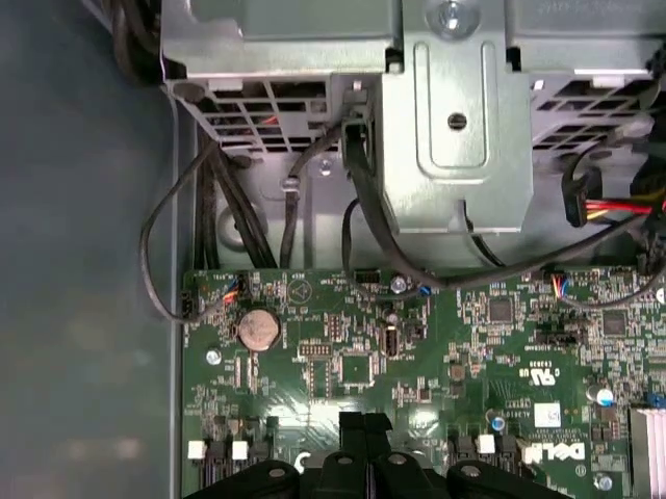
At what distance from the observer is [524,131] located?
13.2 centimetres

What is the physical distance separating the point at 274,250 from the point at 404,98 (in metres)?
0.120

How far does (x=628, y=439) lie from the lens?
20.5cm

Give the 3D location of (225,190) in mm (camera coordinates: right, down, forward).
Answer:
(-58, -35, 222)

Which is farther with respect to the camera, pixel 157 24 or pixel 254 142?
pixel 254 142

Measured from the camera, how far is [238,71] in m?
0.137

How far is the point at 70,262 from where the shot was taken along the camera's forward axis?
12.6cm

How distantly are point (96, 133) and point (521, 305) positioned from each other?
7.99 inches

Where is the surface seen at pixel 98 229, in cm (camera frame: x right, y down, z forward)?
(-8.2, -0.9, 14.2)

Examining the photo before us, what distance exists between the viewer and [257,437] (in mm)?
204

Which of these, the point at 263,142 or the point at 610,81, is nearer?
the point at 610,81

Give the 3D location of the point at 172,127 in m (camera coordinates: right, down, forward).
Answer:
(-0.081, -0.064, 0.205)

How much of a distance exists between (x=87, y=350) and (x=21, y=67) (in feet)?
0.282

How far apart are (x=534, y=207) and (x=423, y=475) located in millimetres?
176

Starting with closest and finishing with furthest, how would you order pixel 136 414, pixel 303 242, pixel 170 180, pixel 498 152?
pixel 498 152 < pixel 136 414 < pixel 170 180 < pixel 303 242

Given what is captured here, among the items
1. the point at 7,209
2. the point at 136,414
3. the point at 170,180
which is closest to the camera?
the point at 7,209

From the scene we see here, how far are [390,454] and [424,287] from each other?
0.104 m

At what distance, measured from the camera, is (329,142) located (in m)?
0.193

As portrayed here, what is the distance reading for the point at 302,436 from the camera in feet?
0.677

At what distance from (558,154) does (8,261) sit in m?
0.246

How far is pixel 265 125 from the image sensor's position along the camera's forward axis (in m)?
0.182

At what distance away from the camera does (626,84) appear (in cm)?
14.5
